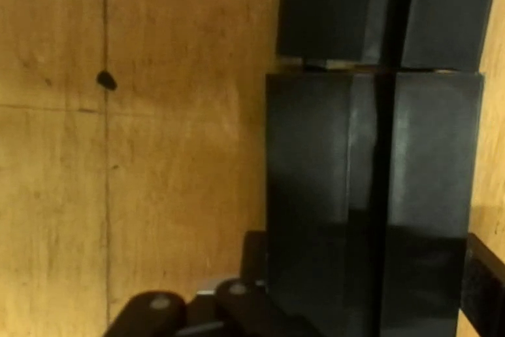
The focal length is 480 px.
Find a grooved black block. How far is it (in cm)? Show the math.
Position in the image: (437, 96)
Edges: (387, 214), (468, 219)
Size in pixels = sqrt((468 - 387)**2 + (219 - 214)**2) = 81 px
Real size ~ 2.5 cm
Depth = focal length * real size / size in pixels = 480 * 2.5 / 81 = 14.8 cm
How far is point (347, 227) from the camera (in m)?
0.147
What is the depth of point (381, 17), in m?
0.139
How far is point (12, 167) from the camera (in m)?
0.160
